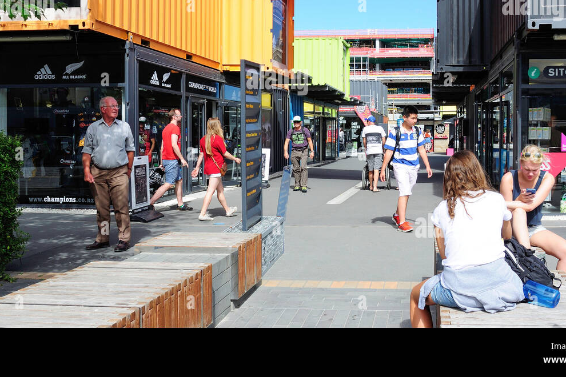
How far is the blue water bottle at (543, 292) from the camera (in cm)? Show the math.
Opposite edges: (523, 288), (559, 301)
Actual size ≈ 22.0 cm
Apparent size = √((559 − 523)² + (301 − 288)²) = 38 px
Focal length ≈ 650 px
Distance from the camera = focal length × actual size ÷ apparent size = 650 × 22.0 ÷ 38 = 376.3 cm
